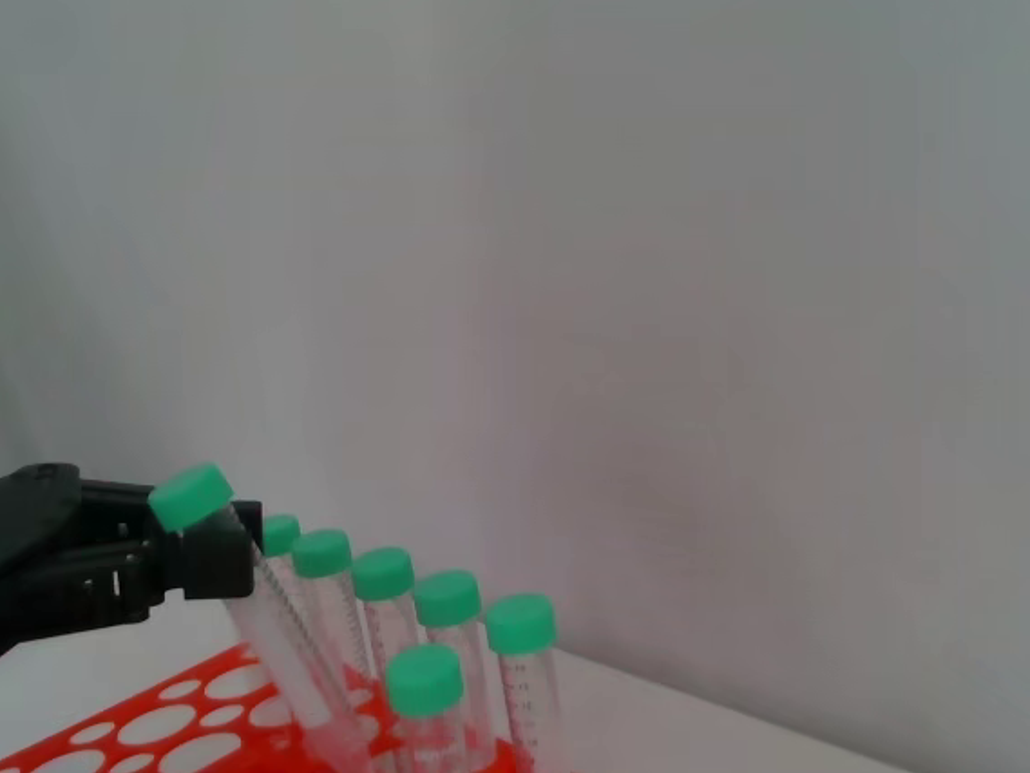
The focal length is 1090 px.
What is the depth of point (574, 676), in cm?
56.2
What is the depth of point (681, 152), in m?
0.436
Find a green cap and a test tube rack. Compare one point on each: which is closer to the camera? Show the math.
Green cap: at (185, 500), depth ≈ 34.0 cm
Test tube rack: at (225, 764), depth ≈ 44.2 cm
Compare the depths: 34.0 < 44.2
Closer to the camera: green cap
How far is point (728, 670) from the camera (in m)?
0.518
